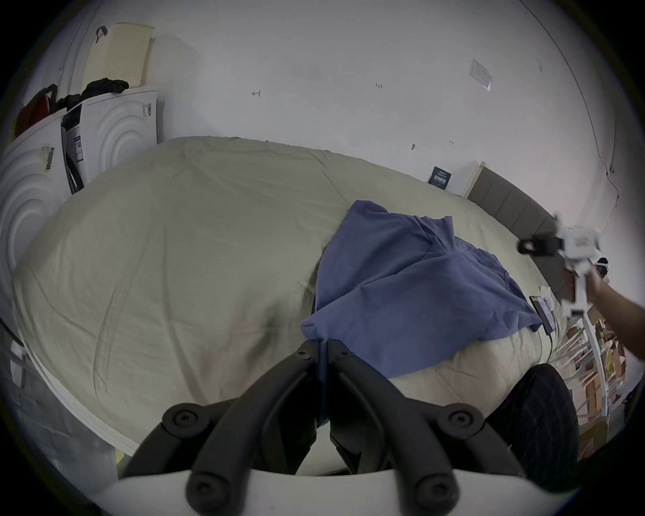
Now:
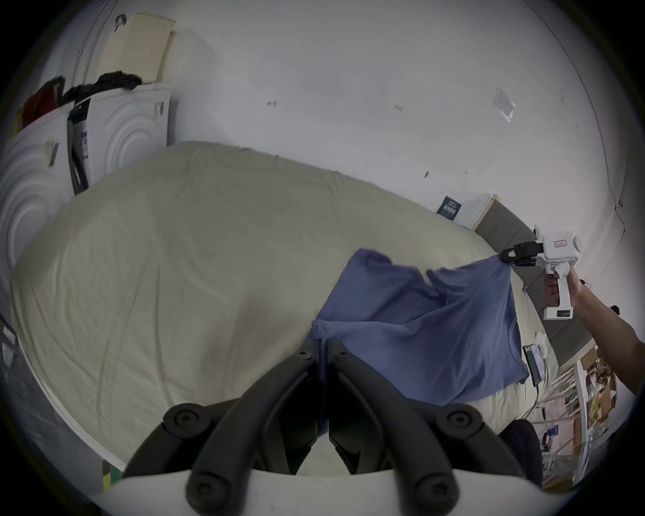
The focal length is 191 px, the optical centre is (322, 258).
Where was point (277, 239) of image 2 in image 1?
[277, 197]
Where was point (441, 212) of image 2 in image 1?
[432, 182]
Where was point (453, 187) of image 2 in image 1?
[440, 159]
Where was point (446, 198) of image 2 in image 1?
[436, 168]
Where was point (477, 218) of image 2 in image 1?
[468, 185]
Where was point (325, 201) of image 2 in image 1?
[318, 171]
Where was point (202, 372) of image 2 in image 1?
[210, 310]
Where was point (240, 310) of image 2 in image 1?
[248, 252]
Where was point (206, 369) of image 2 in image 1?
[214, 307]
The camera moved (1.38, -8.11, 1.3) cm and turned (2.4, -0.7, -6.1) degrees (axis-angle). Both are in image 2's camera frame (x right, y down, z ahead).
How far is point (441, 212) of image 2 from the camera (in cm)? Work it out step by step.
Same point in image 1: (432, 182)
Lens distortion: too large to triangulate
Depth by eye ≈ 116.4 cm
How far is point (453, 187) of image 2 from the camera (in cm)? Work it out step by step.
Same point in image 1: (440, 159)
Lens distortion: too large to triangulate
Depth by eye ≈ 104.3 cm
